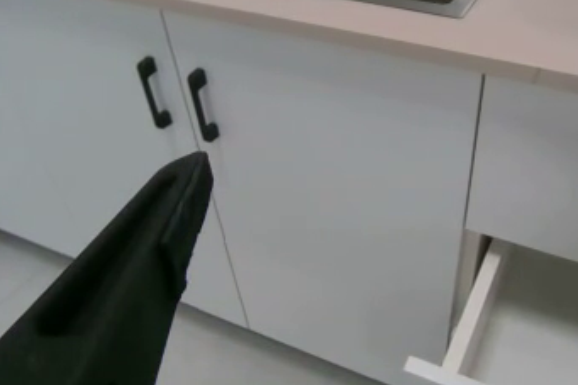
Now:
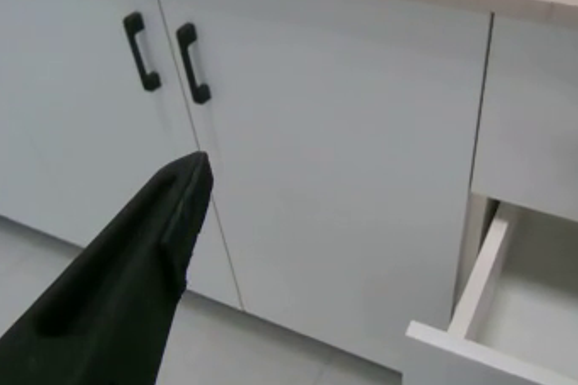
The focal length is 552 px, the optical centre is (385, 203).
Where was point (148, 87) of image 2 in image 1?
[159, 124]
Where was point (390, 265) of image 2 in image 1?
[389, 292]
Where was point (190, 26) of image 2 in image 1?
[201, 71]
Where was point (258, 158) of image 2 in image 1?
[264, 192]
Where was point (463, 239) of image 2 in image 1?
[458, 270]
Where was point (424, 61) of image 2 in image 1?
[421, 112]
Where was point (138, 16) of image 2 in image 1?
[151, 60]
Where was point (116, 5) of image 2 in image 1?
[130, 51]
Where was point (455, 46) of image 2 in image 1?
[449, 100]
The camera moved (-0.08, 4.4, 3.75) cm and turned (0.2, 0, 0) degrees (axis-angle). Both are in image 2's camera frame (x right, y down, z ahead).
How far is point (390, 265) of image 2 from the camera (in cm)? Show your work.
In image 1: (389, 292)
Lens distortion: small
With the camera's turn undone = (389, 292) rotated by (-0.2, 0, 0) degrees = (389, 294)
Parallax in y = 294 - 265 = 29 px
Pixels from centre = 294 - 203 = 91 px
Depth = (focal length × move down - pixels from centre × move ahead) / parallax = (552 × 4.4 - 91 × 3.75) / 29 = (2428.8 - 341.25) / 29 = 2087.55 / 29 = 72.0 cm
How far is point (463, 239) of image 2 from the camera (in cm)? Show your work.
In image 1: (458, 270)
Lens distortion: small
With the camera's turn undone = (458, 270) rotated by (-0.2, 0, 0) degrees = (458, 272)
Parallax in y = 272 - 239 = 33 px
Pixels from centre = 272 - 203 = 69 px
Depth = (focal length × move down - pixels from centre × move ahead) / parallax = (552 × 4.4 - 69 × 3.75) / 33 = (2428.8 - 258.75) / 33 = 2170.05 / 33 = 65.8 cm
